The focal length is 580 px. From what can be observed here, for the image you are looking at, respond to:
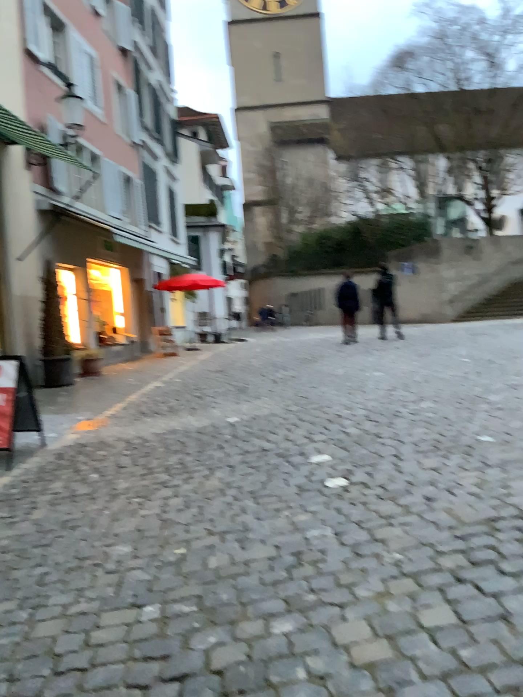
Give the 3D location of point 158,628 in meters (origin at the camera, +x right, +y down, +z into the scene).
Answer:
(-0.42, 1.19, 2.38)

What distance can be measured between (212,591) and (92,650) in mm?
562

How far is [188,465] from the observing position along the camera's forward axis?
4531 mm

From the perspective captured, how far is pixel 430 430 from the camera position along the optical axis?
179 inches

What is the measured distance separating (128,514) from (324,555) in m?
1.47

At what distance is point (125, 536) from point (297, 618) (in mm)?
1400

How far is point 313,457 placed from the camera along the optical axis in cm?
430

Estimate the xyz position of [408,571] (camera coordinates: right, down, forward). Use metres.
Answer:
(0.65, 1.01, 2.53)

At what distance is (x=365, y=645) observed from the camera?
6.78 ft

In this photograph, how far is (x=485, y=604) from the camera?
222 cm

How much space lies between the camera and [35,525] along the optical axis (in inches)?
145

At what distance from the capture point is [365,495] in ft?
11.3

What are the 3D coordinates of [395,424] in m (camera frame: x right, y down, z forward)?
(1.14, 0.71, 4.86)

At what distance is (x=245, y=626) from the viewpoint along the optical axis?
2.30m

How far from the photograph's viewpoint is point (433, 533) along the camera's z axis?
285 cm
